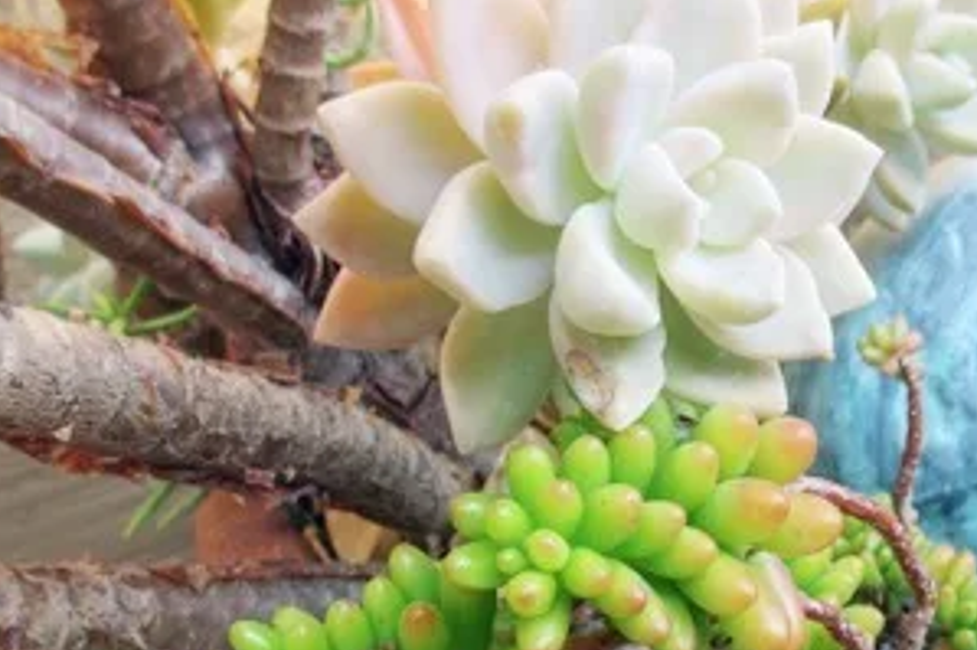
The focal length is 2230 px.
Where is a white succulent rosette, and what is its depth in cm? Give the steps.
Location: (599, 181)
Opposite edges: (312, 233), (861, 135)
Apparent size = sqrt((861 - 312)^2 + (233 - 135)^2) = 558 px
Real size: about 9.0 cm
Depth = focal length * real size / apparent size = 2230 * 9.0 / 558 = 36.0 cm
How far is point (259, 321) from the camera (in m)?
0.414
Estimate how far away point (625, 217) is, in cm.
35.4
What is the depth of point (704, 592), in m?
0.331
